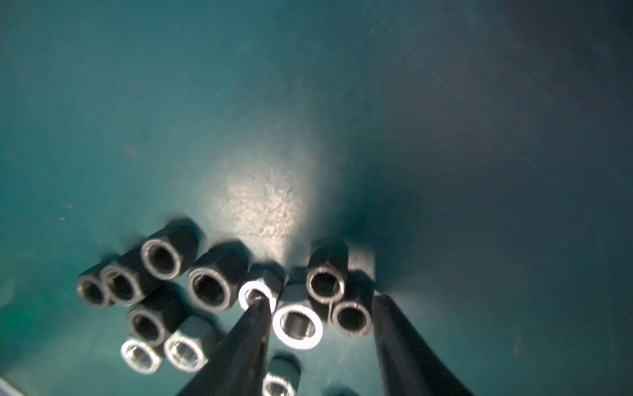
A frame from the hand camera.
Tell me if the small silver nut near (x=246, y=293) is beyond 0.05 meters from the camera. Answer yes or no.
yes
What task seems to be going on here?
Picking up metal parts
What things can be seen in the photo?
A group of metal nuts on a blue-green surface, with two dark gripper fingers at the bottom edge.
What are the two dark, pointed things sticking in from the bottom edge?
Gripper fingers
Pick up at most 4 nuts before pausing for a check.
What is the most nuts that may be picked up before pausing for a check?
4 nuts
